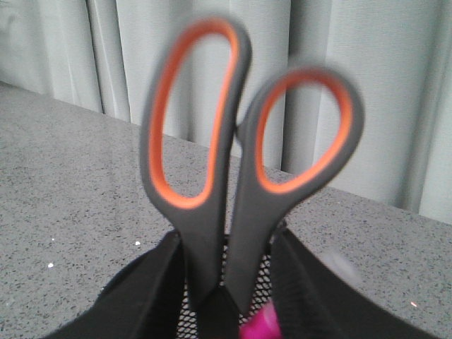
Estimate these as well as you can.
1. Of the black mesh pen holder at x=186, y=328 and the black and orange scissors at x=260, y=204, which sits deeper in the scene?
Of the black mesh pen holder at x=186, y=328 and the black and orange scissors at x=260, y=204, the more remote from the camera is the black mesh pen holder.
